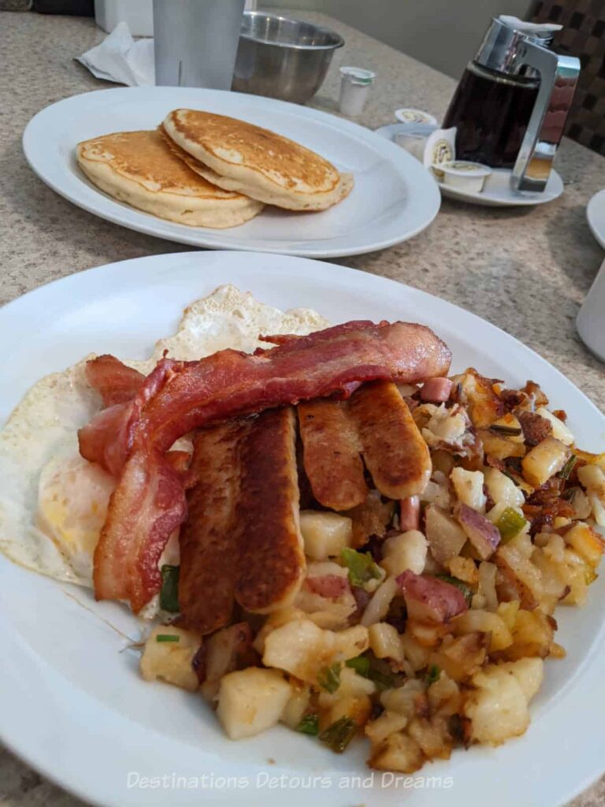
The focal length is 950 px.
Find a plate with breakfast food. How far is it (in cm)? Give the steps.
Location: (230, 171)
Edges: (24, 139), (436, 203)
Size in pixels = sqrt((436 - 24)**2 + (203 - 139)**2) = 417 px
Actual size ~ 25.9 cm
Distance = focal length * actual size / size in pixels = 950 * 25.9 / 417 = 59.0 cm
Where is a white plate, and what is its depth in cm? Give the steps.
Location: (275, 229)
Edges: (27, 132), (436, 206)
Size in pixels = sqrt((436 - 27)**2 + (206 - 132)**2) = 416 px
Actual size ~ 27.0 cm
Distance = focal length * actual size / size in pixels = 950 * 27.0 / 416 = 61.7 cm
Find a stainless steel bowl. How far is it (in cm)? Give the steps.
Location: (282, 57)
Edges: (235, 59), (343, 43)
Size in pixels = sqrt((343 - 235)**2 + (59 - 43)**2) = 109 px
Actual size ~ 8.7 cm
Distance = focal length * actual size / size in pixels = 950 * 8.7 / 109 = 75.8 cm
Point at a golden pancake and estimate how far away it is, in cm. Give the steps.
Location: (257, 161)
Edges: (163, 124), (343, 196)
Size in pixels = sqrt((343 - 163)**2 + (196 - 124)**2) = 194 px
Actual size ~ 12.0 cm
Distance = focal length * actual size / size in pixels = 950 * 12.0 / 194 = 58.8 cm
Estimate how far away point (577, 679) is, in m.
0.38
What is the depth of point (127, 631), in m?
0.37
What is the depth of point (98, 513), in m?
0.39
